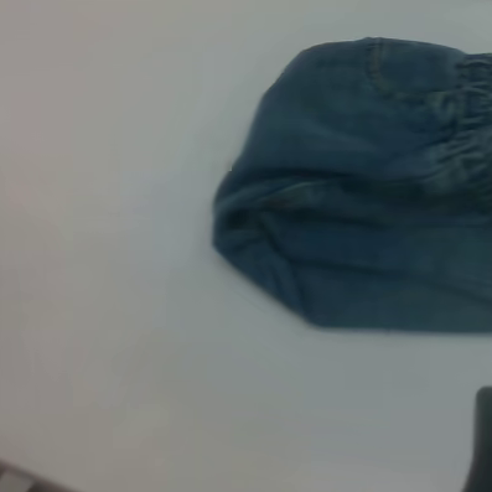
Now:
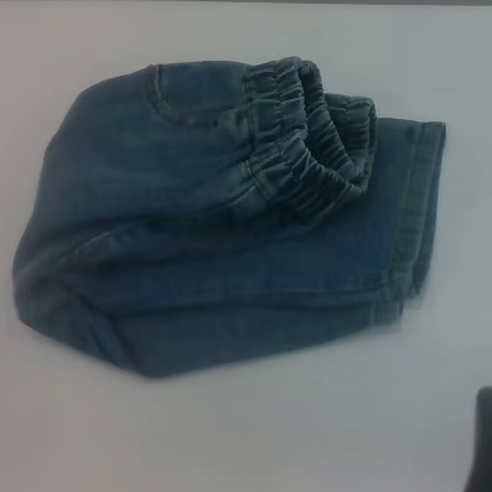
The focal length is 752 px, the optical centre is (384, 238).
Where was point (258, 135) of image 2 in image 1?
[461, 121]
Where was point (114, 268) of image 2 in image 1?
[305, 216]
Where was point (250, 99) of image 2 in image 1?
[460, 86]
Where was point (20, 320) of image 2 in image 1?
[212, 245]
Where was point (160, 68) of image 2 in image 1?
[381, 41]
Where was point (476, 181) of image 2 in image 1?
out of view
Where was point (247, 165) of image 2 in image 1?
[446, 147]
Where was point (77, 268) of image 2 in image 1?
[273, 209]
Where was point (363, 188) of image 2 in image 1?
out of view
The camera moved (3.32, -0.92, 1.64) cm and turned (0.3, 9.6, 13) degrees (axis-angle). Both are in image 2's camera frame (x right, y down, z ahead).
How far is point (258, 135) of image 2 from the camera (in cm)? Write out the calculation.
Match in image 1: (461, 121)
Lens distortion: small
Without the rotation = (461, 121) rotated by (-0.3, -9.6, -13) degrees = (308, 125)
Disparity in x = 308 - 258 = 50 px
Pixels from centre = 308 - 384 = -76 px
Depth = (focal length * move right - pixels from centre * move ahead) / disparity = (752 * 3.32 - (-76) * 1.64) / 50 = (2496.64 - (-124.64)) / 50 = 2621.28 / 50 = 52.4 cm
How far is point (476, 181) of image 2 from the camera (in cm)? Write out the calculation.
Match in image 1: out of view, so can't triangulate
Depth ~ 59.5 cm
